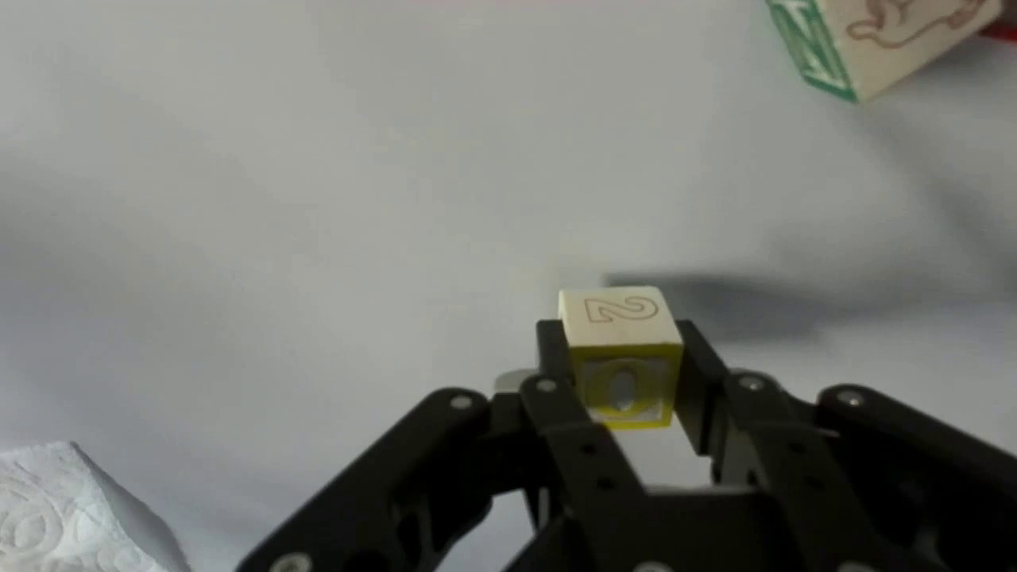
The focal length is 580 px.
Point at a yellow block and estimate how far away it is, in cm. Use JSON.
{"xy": [623, 336], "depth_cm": 15.1}
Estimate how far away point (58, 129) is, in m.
0.157
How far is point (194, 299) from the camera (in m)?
0.187
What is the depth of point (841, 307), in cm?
19.2
